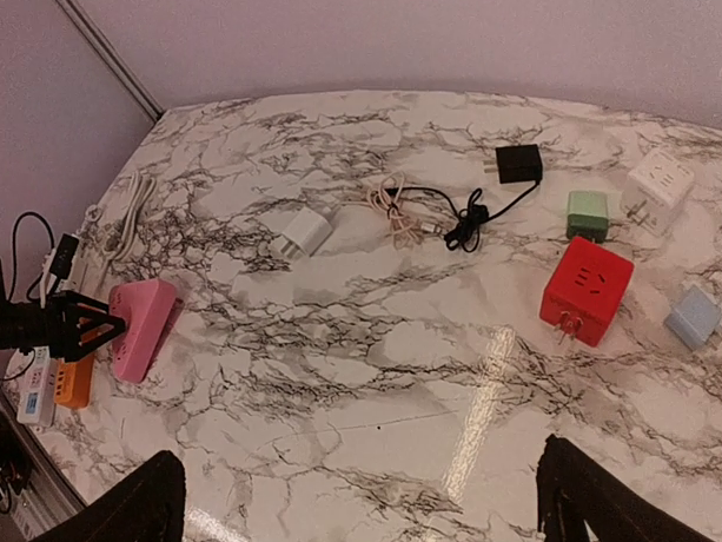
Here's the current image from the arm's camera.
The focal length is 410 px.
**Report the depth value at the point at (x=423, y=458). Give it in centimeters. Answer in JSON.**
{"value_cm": 31.3}

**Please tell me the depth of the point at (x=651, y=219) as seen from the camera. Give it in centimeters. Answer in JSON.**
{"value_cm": 32.3}

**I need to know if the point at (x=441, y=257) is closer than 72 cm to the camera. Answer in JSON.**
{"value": true}

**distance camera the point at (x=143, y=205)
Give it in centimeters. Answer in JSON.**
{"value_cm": 64.0}

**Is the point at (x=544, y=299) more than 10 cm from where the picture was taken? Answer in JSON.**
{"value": true}

